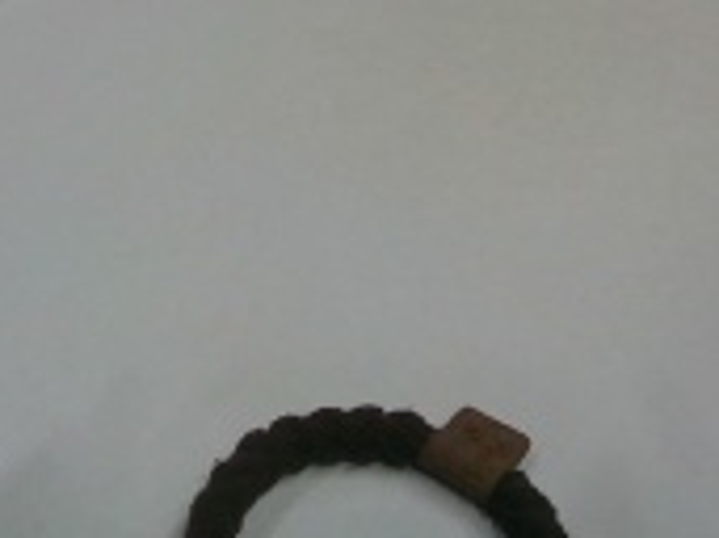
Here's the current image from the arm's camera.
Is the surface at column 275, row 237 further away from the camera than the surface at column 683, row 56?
no
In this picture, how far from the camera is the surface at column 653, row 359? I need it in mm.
187mm from the camera.
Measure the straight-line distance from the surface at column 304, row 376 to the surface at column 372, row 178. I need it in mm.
Close to 65mm.
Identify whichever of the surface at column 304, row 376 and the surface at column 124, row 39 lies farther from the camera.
The surface at column 124, row 39 sits farther back.
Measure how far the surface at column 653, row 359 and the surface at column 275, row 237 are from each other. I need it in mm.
Around 85mm, point to point.
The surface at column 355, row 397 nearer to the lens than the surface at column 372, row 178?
yes
